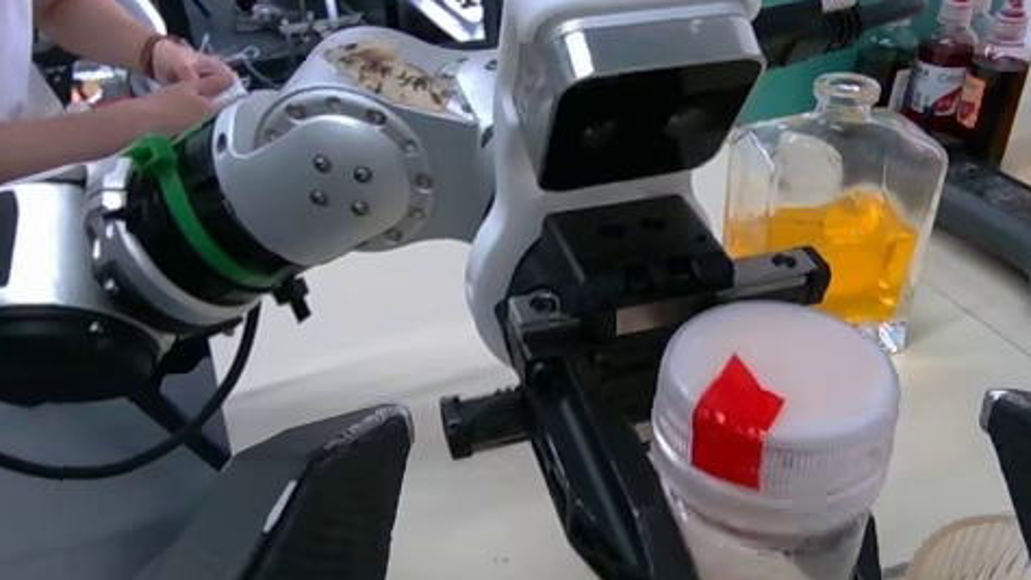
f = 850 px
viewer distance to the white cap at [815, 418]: 4 inches.
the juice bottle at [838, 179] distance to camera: 16 inches.
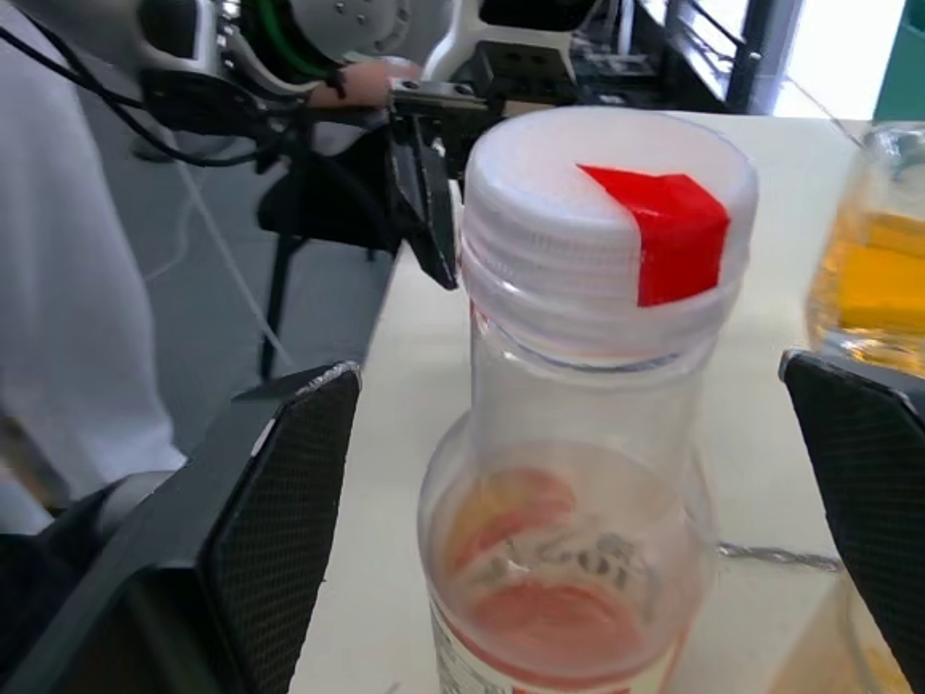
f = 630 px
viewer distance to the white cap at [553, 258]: 3 inches.
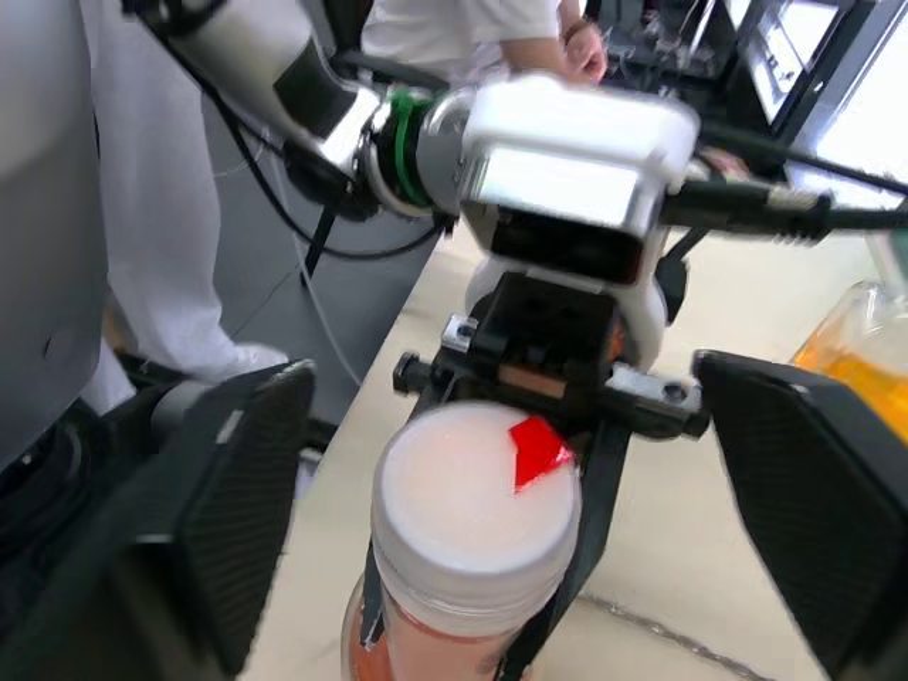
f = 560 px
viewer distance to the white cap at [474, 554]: 4 inches.
